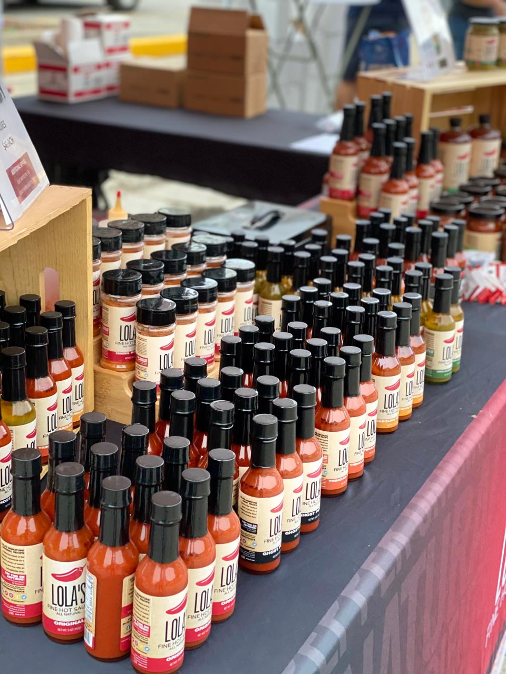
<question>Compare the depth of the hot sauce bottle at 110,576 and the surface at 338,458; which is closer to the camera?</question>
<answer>hot sauce bottle at 110,576</answer>
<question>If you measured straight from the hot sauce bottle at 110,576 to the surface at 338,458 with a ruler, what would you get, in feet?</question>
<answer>1</answer>
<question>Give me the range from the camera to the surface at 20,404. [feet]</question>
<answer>4</answer>
